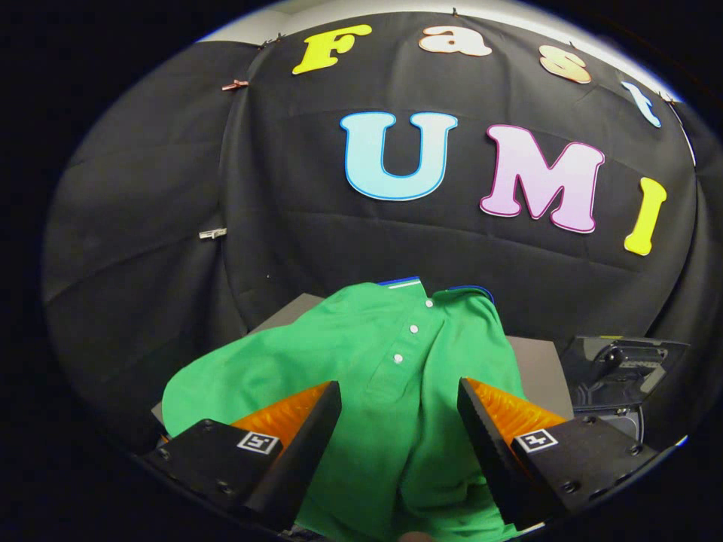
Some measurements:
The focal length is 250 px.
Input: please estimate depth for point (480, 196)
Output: 60.5 centimeters.
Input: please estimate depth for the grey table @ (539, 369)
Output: 21.3 centimeters.
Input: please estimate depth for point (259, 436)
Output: 6.6 centimeters.
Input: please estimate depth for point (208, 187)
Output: 72.0 centimeters.
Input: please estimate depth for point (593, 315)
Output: 57.2 centimeters.
